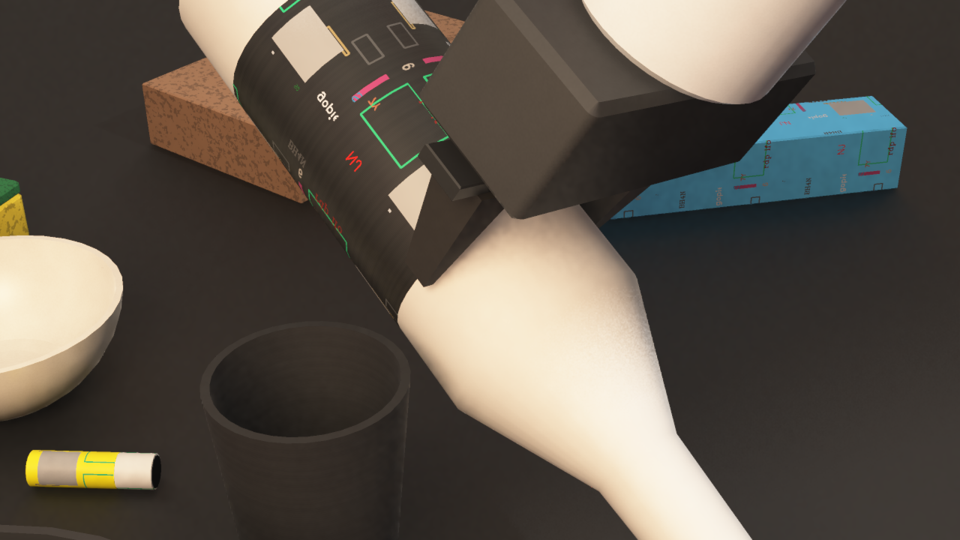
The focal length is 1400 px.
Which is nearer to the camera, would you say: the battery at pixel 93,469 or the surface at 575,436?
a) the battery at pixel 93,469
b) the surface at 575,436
b) the surface at 575,436
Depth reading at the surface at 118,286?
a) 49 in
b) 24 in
b) 24 in
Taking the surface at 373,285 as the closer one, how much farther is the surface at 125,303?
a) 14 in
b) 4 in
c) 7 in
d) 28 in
c) 7 in
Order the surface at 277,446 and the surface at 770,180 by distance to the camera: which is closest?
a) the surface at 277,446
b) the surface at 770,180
a) the surface at 277,446
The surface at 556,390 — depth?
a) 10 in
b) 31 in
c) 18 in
c) 18 in
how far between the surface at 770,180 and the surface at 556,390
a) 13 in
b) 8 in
a) 13 in
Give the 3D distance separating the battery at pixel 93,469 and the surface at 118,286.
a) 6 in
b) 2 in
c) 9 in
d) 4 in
d) 4 in
